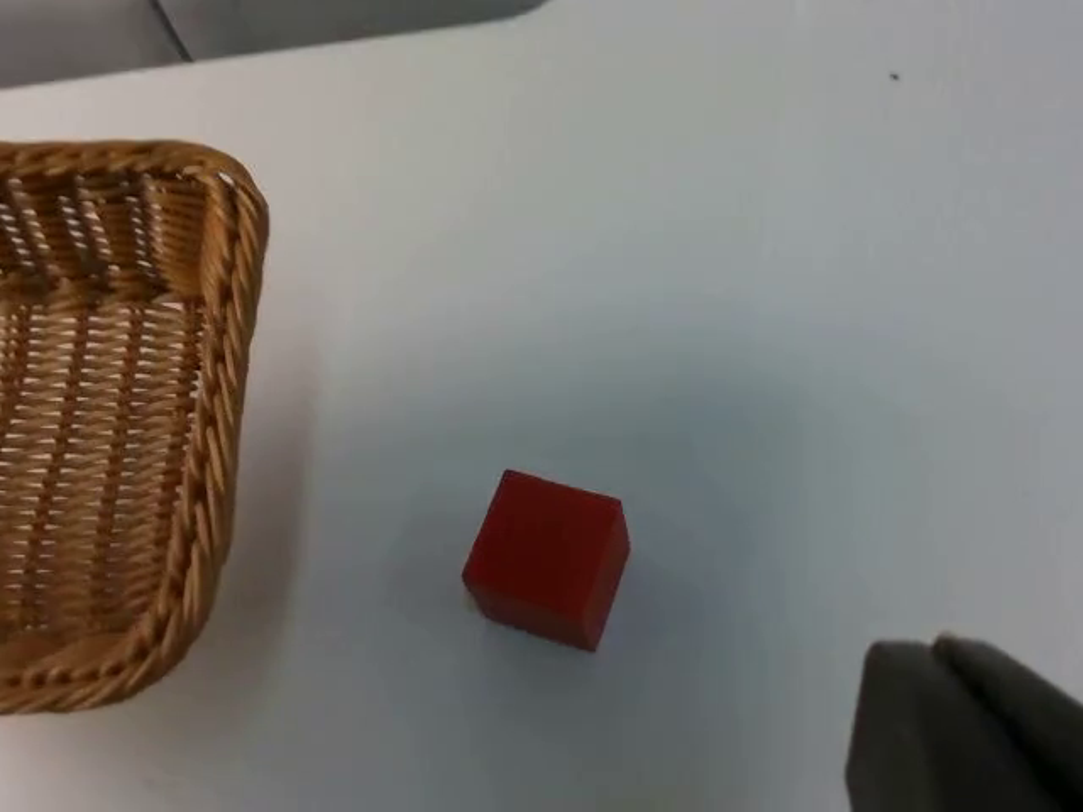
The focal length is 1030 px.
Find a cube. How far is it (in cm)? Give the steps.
Pixel: (547, 557)
Opposite edges: (477, 534), (620, 581)
Apparent span = sqrt((620 - 477)^2 + (581 - 534)^2) = 151 px
Real span: about 6.3 cm
Distance from the camera = focal length * real span / apparent span = 1030 * 6.3 / 151 = 43.0 cm
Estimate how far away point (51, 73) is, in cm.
72.1
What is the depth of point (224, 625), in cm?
45.7
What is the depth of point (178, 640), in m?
0.327
